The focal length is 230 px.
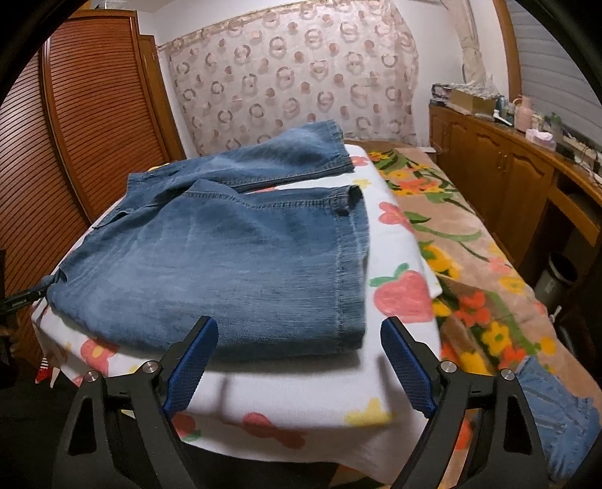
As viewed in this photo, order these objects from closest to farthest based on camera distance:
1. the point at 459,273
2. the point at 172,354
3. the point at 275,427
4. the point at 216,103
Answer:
the point at 172,354, the point at 275,427, the point at 459,273, the point at 216,103

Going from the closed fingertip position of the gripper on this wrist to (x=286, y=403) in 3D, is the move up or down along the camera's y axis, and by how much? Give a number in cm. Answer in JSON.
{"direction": "down", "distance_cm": 3.5}

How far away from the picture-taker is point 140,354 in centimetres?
13.6

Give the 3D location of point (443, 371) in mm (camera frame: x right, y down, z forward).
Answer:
(50, 38, 65)

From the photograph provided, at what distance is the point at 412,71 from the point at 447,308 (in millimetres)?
2009

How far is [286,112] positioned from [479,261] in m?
1.936

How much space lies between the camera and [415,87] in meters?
1.411

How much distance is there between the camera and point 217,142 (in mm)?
2030

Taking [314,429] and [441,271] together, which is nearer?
[314,429]

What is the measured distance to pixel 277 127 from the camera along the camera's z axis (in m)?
1.889

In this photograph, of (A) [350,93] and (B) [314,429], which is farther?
(A) [350,93]

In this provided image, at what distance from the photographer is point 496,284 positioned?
0.377 meters

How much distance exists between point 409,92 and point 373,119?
16.70 inches

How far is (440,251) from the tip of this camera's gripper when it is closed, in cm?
51.5

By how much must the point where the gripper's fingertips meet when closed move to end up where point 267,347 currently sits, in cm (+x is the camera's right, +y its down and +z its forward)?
(-1.7, 0.7, -1.2)

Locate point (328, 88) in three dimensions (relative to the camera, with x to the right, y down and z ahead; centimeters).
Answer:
(25.3, -143.3, 160.1)

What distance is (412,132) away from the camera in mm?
1662

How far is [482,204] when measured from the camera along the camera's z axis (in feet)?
3.683

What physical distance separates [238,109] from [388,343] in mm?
2268

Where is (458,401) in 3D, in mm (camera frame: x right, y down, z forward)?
(48, 42, 51)

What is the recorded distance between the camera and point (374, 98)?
61.60 inches

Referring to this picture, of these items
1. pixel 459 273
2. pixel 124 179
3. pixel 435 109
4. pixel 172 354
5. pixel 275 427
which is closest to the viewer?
pixel 172 354

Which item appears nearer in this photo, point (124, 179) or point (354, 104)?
point (124, 179)

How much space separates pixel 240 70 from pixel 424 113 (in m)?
1.624

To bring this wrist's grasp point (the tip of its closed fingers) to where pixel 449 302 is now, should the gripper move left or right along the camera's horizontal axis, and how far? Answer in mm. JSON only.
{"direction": "right", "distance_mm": 276}

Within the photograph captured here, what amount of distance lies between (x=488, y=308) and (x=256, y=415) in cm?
44.5

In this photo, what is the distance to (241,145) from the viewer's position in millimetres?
2031
